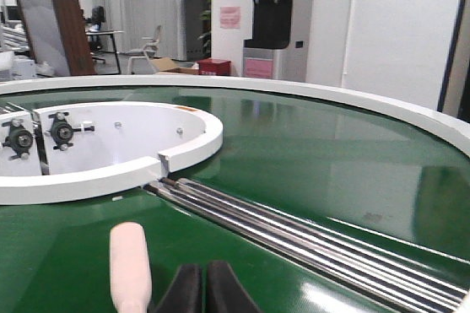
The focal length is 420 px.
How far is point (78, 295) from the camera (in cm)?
45.8
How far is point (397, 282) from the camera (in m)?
0.469
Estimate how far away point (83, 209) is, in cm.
64.7
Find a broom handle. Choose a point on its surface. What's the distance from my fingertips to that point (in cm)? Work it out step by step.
Where the fingertips would meet: pixel (201, 293), depth ≈ 12.0 cm
Broom handle: pixel (131, 277), depth ≈ 38.7 cm
Forward = object depth − fingertip depth = 38.7 − 12.0 = 26.7 cm
Right of the fingertips ≈ -6.5 cm
Down from the fingertips ≈ 5.2 cm
Distance = √(forward² + right² + down²) = √(26.7² + (-6.5)² + 5.2²) = 28.0 cm
